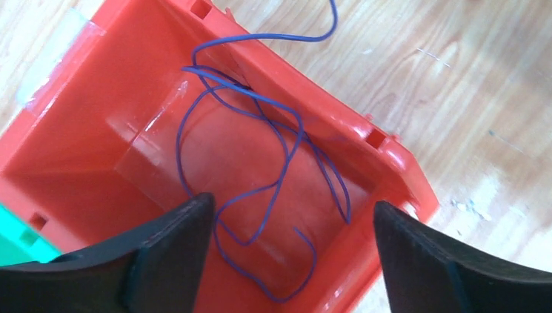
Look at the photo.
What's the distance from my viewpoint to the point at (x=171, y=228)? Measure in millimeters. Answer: about 103 mm
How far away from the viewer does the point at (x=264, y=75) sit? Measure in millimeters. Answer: about 131 mm
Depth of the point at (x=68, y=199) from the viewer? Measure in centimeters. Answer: about 15.4 cm
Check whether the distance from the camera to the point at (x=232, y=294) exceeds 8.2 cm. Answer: yes
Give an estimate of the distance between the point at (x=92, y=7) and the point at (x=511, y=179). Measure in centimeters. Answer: about 29.6 cm
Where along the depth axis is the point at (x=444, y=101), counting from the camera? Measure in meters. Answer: about 0.198 m
